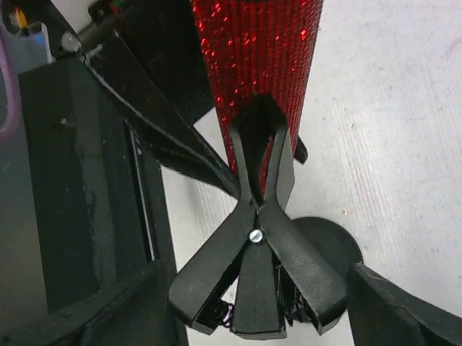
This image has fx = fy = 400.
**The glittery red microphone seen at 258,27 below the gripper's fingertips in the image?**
No.

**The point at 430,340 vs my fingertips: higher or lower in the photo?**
Lower.

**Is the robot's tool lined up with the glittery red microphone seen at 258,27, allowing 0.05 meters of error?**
No.

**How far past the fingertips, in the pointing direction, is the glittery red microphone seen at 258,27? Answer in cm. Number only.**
3.9

